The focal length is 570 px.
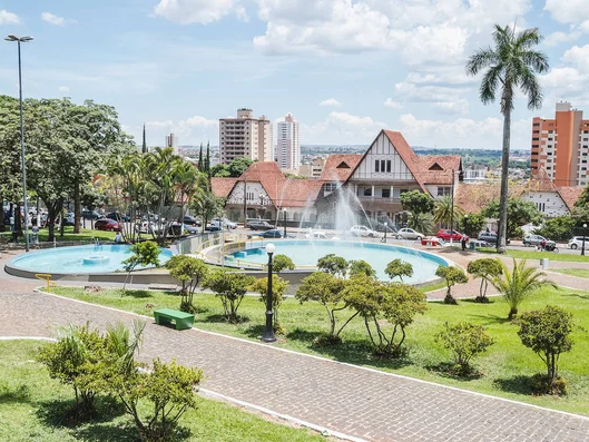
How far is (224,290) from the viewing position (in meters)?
17.2

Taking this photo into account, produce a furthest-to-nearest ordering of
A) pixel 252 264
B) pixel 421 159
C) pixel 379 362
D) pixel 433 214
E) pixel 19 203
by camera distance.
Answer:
1. pixel 421 159
2. pixel 433 214
3. pixel 19 203
4. pixel 252 264
5. pixel 379 362

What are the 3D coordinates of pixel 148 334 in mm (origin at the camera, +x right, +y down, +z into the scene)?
(-3997, 3112, 15566)

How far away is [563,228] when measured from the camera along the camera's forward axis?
5478 centimetres

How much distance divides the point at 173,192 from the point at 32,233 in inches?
386

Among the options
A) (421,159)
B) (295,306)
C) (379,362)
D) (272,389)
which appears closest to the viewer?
(272,389)

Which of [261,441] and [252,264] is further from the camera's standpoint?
[252,264]

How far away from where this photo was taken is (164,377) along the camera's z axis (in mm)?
7890

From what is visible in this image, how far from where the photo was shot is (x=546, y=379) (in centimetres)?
1252

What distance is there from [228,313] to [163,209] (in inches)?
1045

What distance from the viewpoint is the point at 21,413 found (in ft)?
30.5

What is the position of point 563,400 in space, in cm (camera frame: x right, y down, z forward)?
(563, 374, 1190)

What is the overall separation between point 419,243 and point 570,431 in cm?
3883

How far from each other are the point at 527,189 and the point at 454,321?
50047 mm

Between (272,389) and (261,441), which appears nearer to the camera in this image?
(261,441)

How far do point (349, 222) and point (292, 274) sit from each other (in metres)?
40.8

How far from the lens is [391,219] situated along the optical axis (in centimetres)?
6218

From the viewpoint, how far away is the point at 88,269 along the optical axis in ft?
101

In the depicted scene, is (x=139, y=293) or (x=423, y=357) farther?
(x=139, y=293)

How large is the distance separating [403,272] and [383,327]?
5.82m

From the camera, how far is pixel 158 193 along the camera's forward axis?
130 feet

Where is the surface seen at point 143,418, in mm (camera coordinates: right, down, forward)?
(-2498, 3251, 9371)

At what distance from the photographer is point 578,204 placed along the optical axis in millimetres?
57454
